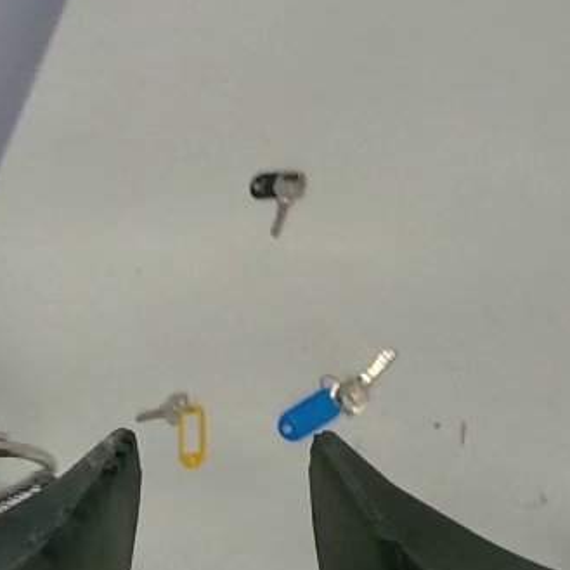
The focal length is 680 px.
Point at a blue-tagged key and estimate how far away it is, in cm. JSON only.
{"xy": [310, 413], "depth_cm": 45.7}
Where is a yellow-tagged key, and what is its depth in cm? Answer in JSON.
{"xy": [191, 456], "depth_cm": 51.1}
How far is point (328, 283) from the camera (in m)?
0.48
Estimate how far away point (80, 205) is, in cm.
67.2
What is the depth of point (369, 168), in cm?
48.5
